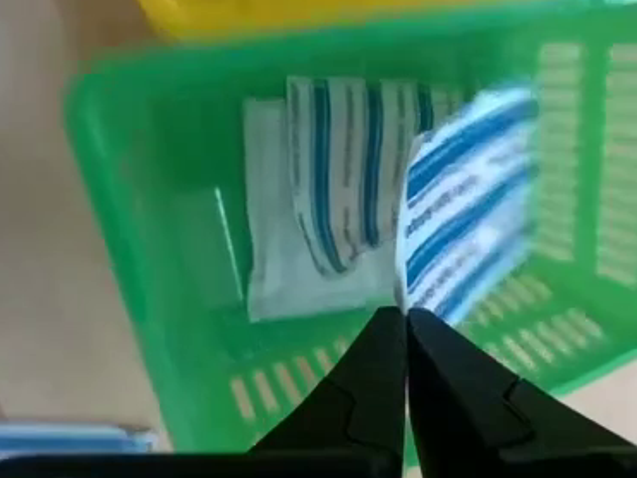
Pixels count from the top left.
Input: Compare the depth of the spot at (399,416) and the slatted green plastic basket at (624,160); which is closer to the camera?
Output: Closer: the spot at (399,416)
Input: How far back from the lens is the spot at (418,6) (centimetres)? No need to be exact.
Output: About 11 cm from the camera.
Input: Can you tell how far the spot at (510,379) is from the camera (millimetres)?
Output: Looks like 73 mm.
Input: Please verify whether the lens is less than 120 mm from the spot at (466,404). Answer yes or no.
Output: yes
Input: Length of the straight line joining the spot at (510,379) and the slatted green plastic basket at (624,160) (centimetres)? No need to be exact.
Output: Approximately 12 cm.
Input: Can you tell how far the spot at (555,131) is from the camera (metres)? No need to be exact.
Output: Close to 0.18 m.
